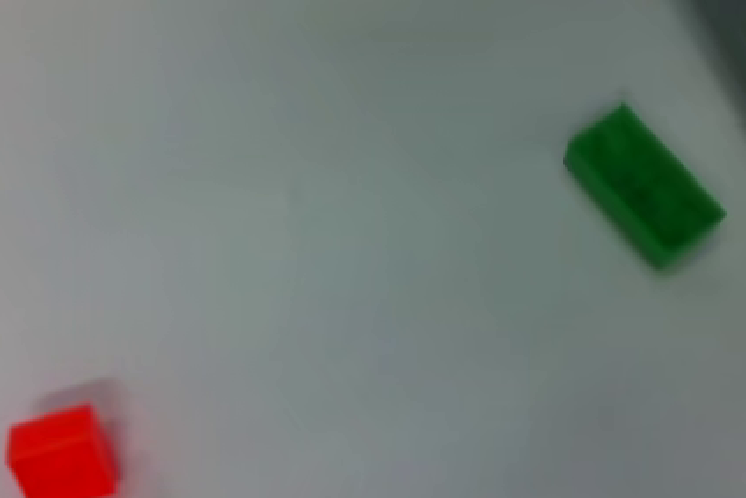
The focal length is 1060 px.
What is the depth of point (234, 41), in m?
0.242
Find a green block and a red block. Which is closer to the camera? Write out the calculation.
Green block: pixel (643, 183), depth ≈ 22.2 cm
Red block: pixel (64, 460), depth ≈ 19.8 cm
Compare the depths: 19.8 < 22.2
Closer to the camera: red block
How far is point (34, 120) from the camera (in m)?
0.234
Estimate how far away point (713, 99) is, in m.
0.231
